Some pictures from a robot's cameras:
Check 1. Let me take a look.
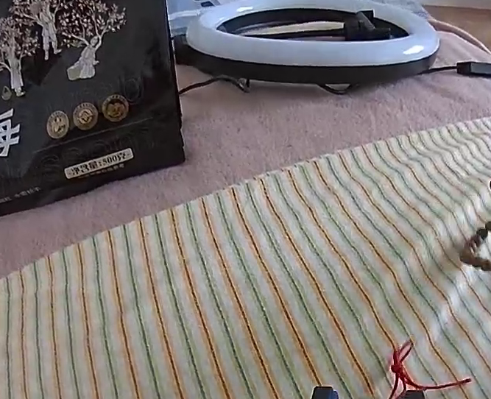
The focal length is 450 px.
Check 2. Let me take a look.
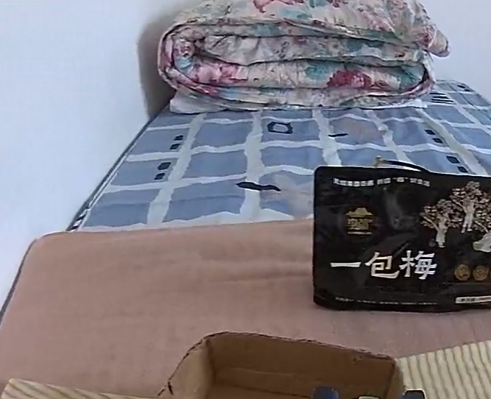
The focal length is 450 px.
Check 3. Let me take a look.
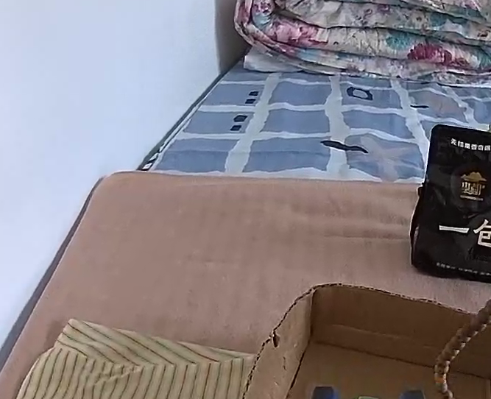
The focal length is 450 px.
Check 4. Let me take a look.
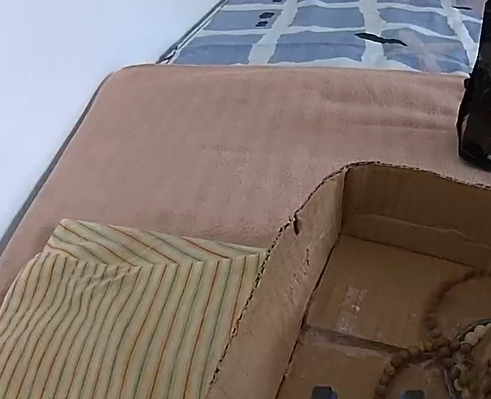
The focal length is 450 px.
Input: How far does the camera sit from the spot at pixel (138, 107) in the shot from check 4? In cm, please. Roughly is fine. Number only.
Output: 48
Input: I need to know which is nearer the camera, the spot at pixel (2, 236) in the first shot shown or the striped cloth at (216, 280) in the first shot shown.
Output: striped cloth at (216, 280) in the first shot shown
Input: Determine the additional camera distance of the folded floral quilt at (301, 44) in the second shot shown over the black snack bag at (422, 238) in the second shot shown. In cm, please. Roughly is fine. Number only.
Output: 67
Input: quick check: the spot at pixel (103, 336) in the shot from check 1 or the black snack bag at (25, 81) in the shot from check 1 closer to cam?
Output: spot at pixel (103, 336) in the shot from check 1
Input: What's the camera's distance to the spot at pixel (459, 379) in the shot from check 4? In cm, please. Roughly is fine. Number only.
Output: 21
